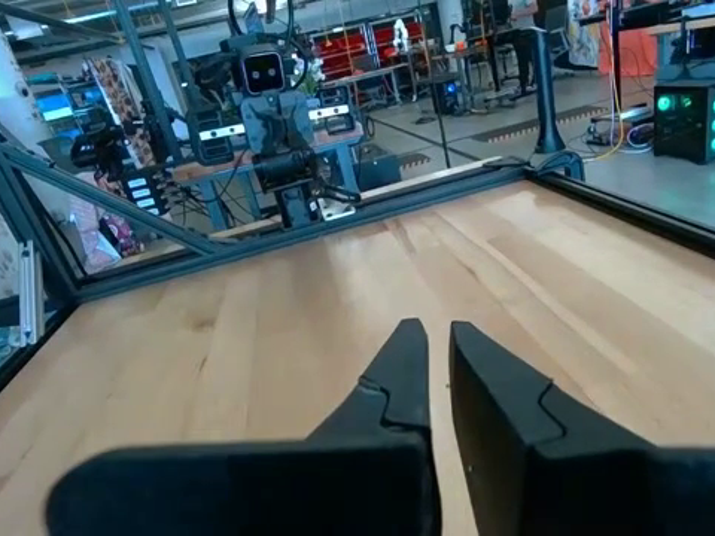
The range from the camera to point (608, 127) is 3.827 m.
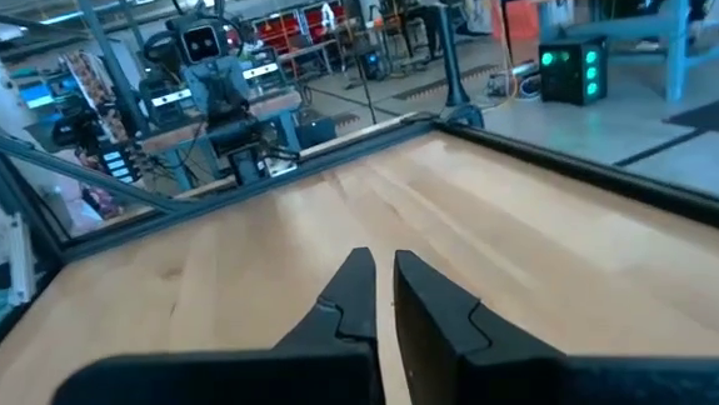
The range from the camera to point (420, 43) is 5.178 m.
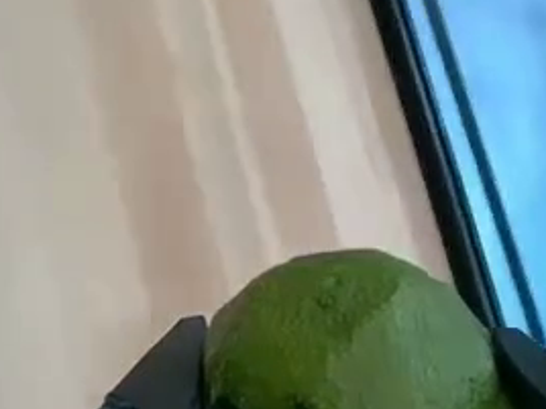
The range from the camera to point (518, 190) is 2.031 m.
